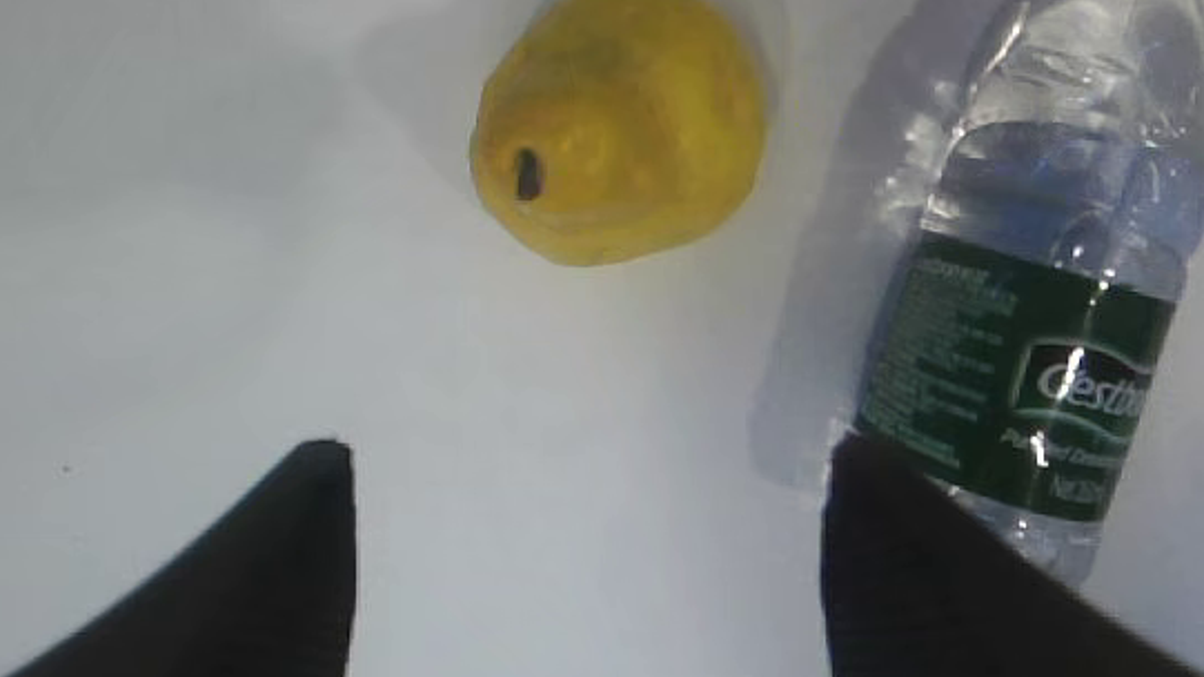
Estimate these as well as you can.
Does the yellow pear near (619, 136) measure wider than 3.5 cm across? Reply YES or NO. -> YES
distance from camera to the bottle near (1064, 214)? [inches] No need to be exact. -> approximately 10 in
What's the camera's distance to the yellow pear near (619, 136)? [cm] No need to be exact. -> approximately 23 cm
